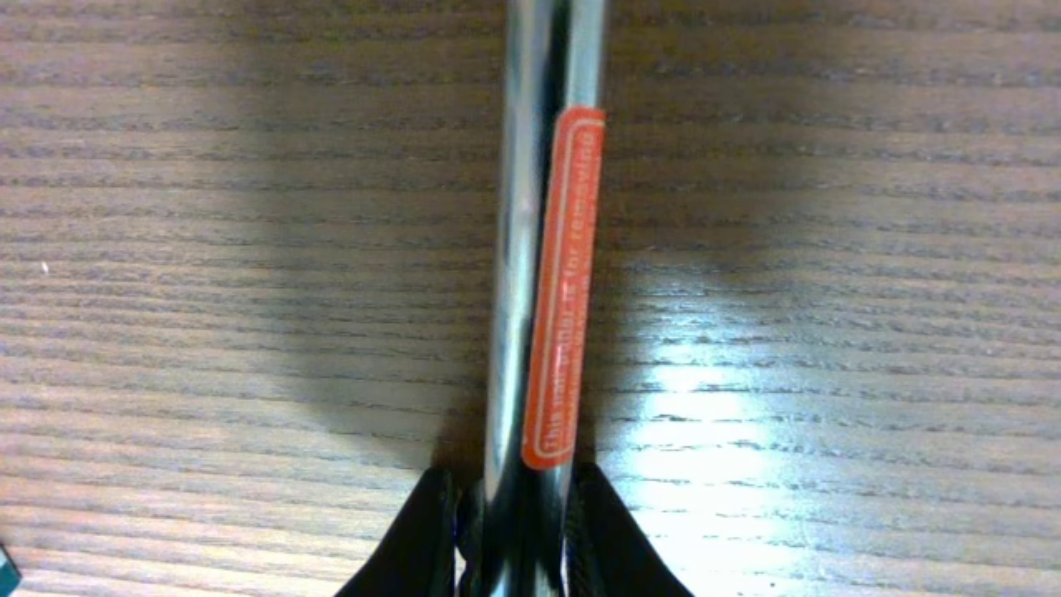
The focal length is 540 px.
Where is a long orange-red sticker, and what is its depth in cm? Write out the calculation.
Location: (564, 284)
Opposite edges: (545, 469), (584, 106)
Span in pixels = sqrt((584 - 545)^2 + (469 - 106)^2) = 365 px
Actual span ≈ 5.0 cm
Distance from the camera = focal length * actual span / span in pixels = 540 * 5.0 / 365 = 7.4 cm
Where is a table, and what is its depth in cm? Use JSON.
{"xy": [862, 249], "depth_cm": 7.6}
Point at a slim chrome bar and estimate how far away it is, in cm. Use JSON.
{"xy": [534, 198], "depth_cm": 7.0}
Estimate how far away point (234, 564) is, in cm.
11.3
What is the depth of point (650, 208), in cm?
7.6
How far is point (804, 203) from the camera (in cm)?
7.4
